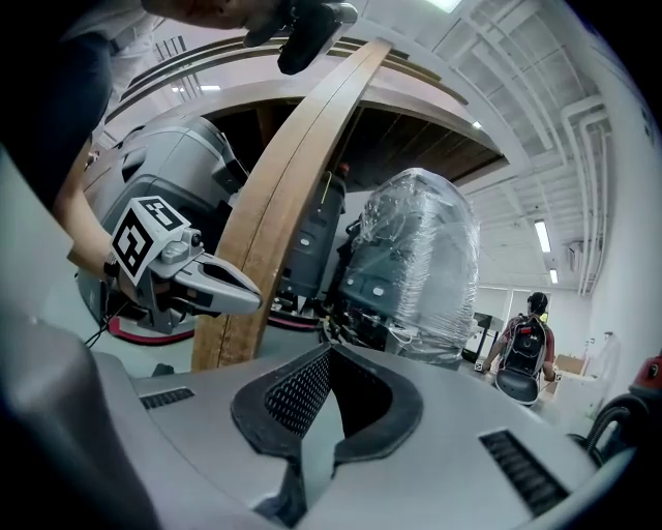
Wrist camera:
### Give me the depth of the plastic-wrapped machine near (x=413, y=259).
582 mm

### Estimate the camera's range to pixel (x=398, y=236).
656 mm

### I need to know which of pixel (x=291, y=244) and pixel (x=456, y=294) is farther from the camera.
pixel (x=456, y=294)

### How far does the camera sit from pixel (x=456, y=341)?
597 mm

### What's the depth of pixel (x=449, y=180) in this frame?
1954 mm

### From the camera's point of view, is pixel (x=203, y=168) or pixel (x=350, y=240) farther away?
pixel (x=350, y=240)

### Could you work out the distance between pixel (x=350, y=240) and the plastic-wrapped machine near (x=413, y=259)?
1015 mm

